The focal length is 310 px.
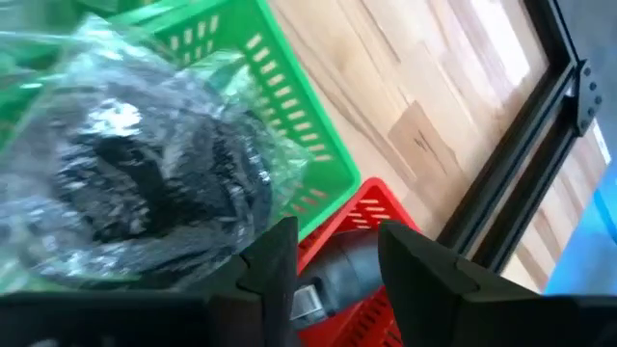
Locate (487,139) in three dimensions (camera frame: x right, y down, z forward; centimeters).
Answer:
(17.8, -3.6, 30.9)

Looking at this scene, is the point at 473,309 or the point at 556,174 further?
the point at 556,174

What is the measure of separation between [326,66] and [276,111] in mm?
72

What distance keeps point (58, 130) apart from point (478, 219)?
1.010 feet

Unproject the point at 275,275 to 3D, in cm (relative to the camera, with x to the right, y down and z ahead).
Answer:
(-0.7, 2.2, 7.0)

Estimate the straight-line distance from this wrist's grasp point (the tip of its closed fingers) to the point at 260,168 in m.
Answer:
0.048

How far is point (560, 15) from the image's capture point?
323 millimetres

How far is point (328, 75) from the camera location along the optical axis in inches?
8.75

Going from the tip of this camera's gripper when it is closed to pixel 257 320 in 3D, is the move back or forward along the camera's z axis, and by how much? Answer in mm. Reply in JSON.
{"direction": "back", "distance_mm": 52}

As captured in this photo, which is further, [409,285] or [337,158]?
[337,158]

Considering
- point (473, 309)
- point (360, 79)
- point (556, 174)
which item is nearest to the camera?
point (473, 309)

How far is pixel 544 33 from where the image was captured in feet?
1.091

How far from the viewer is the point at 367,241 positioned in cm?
19.8

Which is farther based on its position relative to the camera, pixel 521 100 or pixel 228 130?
pixel 521 100

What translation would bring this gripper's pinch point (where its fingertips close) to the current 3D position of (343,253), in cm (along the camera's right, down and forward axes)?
(1.1, 2.8, 7.9)

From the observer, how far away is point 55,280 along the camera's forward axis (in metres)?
0.100

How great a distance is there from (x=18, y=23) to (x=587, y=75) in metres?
0.482

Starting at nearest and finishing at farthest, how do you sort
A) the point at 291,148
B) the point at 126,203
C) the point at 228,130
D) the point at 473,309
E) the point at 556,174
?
the point at 473,309 → the point at 126,203 → the point at 228,130 → the point at 291,148 → the point at 556,174

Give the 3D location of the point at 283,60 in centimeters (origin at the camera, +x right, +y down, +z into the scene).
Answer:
(-1.2, -5.4, 14.8)

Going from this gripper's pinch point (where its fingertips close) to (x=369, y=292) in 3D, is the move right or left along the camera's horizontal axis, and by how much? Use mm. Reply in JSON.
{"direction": "right", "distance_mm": 29}

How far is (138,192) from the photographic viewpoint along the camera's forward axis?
0.358 ft

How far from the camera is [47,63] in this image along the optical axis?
0.346 ft

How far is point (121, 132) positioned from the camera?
10.7 centimetres

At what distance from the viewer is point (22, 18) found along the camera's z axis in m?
0.102

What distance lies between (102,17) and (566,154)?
0.433 metres

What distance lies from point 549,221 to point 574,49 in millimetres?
194

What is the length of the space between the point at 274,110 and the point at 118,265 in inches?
4.07
